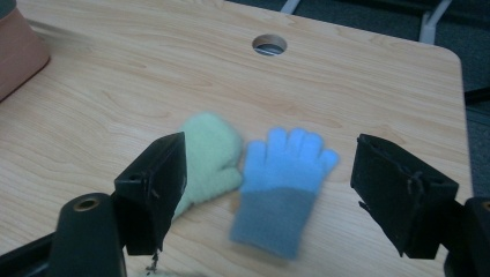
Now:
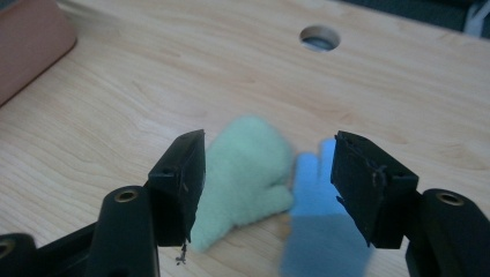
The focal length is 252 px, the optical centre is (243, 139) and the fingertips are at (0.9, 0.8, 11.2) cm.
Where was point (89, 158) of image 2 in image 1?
[63, 159]
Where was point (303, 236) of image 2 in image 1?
[249, 207]
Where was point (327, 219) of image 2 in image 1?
[271, 192]
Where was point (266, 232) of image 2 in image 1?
[219, 208]
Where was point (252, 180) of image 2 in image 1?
[206, 164]
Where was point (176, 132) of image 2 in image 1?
[142, 131]
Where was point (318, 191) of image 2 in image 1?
[264, 170]
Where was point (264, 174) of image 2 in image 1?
[216, 159]
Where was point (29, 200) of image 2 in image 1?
[7, 199]
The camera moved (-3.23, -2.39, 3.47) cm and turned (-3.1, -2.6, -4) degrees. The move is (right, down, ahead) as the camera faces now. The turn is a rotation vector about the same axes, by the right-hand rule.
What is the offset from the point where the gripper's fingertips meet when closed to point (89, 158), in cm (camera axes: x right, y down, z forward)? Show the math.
Match in image 1: (63, 159)
Lens distortion: small
Without the rotation = (63, 159) rotated by (3.1, 2.6, 4) degrees = (80, 133)
Shift in y = 133 − 158 = -25 px
Pixels from centre = 133 − 139 = -6 px
Depth = (focal length × move down − pixels from centre × move ahead) / shift = (252 × (-2.39) − (-6) × 3.47) / (-25) = (-602.28 − (-20.82)) / (-25) = -581.46 / (-25) = 23.3 cm
Right of the camera ≈ -14.5 cm
Down from the camera ≈ 1.8 cm
From the fingertips = (right, down, depth) − fingertips = (-14.5, 1.8, 23.3) − (0.9, 0.8, 11.2) = (-15.4, 1.0, 12.1) cm
Between the fingers? no
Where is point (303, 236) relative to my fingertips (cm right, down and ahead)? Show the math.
Match in image 1: (249, 207)
Lens distortion: small
Without the rotation = (249, 207) rotated by (3.1, 2.6, 4) degrees = (256, 193)
Shift in x = 256 − 303 = -47 px
Pixels from centre = 256 − 243 = 13 px
Depth = (focal length × move right − pixels from centre × move ahead) / shift = (252 × (-3.23) − 13 × 3.47) / (-47) = (-813.96 − 45.11) / (-47) = -859.07 / (-47) = 18.3 cm
Right of the camera = (x − centre x) × depth / focal length = (303 − 243) × 18.3 / 252 = 4.4 cm
Down from the camera = (y − centre y) × depth / focal length = (236 − 139) × 18.3 / 252 = 7.0 cm
From the fingertips = (right, down, depth) − fingertips = (4.4, 7.0, 18.3) − (0.9, 0.8, 11.2) = (3.5, 6.2, 7.1) cm
Between the fingers? no
